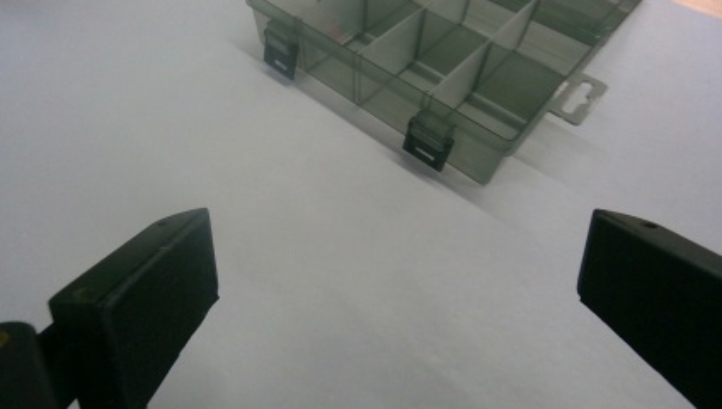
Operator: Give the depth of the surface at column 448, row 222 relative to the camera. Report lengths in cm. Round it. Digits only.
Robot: 20
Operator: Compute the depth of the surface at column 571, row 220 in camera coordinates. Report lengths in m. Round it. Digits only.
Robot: 0.20
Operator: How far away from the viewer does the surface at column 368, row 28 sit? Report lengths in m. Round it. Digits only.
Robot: 0.27
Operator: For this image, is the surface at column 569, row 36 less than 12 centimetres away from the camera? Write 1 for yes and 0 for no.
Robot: 0
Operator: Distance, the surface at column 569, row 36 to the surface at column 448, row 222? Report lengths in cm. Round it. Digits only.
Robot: 16
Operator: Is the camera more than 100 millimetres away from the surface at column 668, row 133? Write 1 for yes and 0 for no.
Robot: 1
